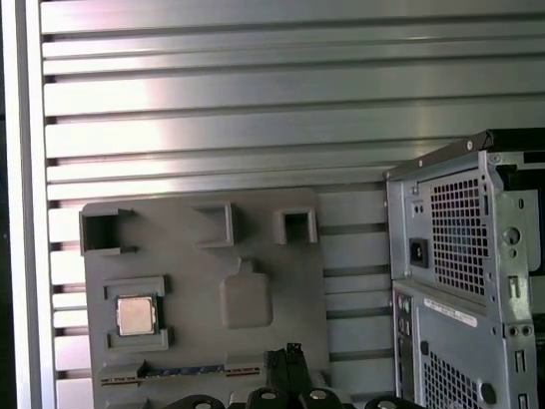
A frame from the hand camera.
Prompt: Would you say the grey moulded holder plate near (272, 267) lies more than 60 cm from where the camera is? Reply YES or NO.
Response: NO.

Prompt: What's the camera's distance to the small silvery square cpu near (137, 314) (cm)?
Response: 34.3 cm.

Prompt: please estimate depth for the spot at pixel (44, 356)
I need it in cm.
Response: 35.6 cm.

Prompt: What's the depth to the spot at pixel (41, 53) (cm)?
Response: 37.5 cm.

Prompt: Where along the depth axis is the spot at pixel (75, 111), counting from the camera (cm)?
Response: 37.0 cm.

